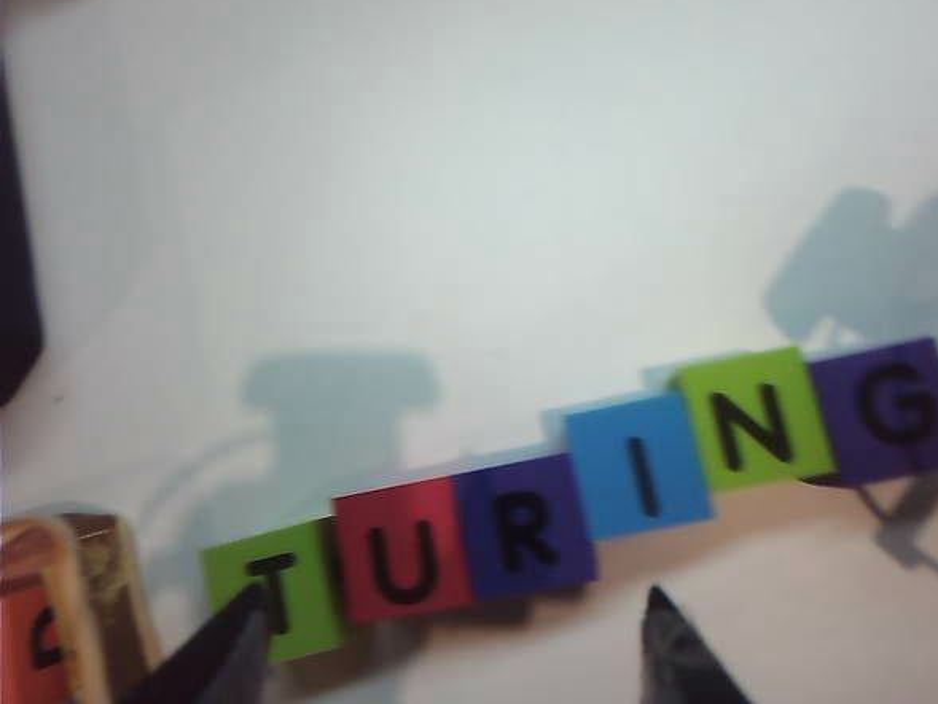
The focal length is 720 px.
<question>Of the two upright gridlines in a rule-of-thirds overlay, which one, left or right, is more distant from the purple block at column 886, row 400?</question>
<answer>Left.</answer>
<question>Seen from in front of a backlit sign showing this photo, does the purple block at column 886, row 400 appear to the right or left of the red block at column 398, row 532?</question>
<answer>Right.</answer>
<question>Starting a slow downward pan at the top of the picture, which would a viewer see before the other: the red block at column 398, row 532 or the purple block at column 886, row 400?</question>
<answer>The purple block.</answer>
